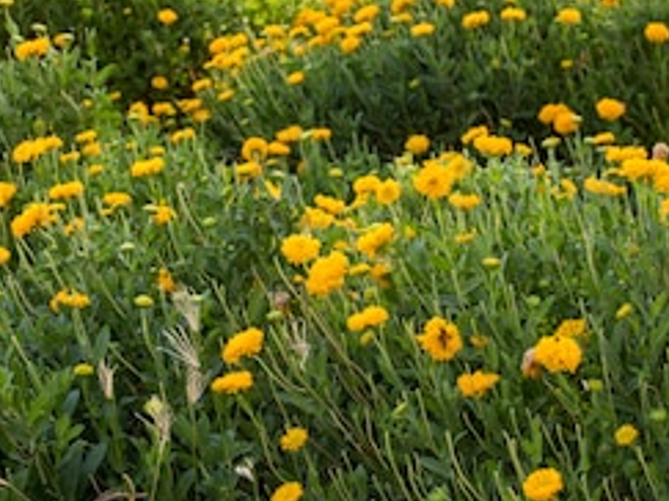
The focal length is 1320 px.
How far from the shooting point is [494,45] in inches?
198

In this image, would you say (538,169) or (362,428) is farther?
(538,169)

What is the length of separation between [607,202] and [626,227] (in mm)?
176

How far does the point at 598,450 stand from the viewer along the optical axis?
7.95ft

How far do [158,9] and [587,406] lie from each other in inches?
163

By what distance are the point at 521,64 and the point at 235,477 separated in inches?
113

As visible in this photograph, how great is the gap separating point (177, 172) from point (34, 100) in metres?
1.03

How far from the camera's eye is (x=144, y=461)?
2543mm

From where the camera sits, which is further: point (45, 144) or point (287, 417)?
point (45, 144)

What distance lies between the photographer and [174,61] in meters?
6.15

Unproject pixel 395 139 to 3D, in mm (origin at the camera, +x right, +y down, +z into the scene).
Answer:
(222, -414, 4981)

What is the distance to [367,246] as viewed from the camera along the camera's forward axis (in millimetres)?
2835

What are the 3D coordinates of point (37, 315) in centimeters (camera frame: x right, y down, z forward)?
(-69, 15, 304)

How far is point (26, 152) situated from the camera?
378 centimetres

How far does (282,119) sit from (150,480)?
2.53 m

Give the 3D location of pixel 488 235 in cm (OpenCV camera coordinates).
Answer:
(35, -3, 306)

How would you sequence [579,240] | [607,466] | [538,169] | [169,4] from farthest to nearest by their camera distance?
1. [169,4]
2. [538,169]
3. [579,240]
4. [607,466]

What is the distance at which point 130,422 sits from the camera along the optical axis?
9.38ft

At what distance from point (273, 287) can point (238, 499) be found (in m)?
0.80

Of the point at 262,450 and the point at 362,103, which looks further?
the point at 362,103

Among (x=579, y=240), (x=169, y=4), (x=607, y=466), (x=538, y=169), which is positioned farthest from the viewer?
(x=169, y=4)

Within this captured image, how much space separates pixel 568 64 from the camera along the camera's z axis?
4.94 meters

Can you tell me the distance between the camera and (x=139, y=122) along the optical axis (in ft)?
16.1
